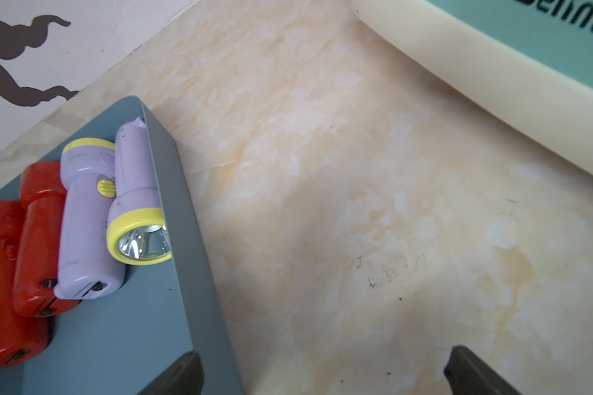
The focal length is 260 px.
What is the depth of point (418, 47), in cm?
15.3
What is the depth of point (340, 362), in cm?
14.2
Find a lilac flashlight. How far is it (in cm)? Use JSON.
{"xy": [91, 274], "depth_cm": 17.9}
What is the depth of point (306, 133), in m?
0.207
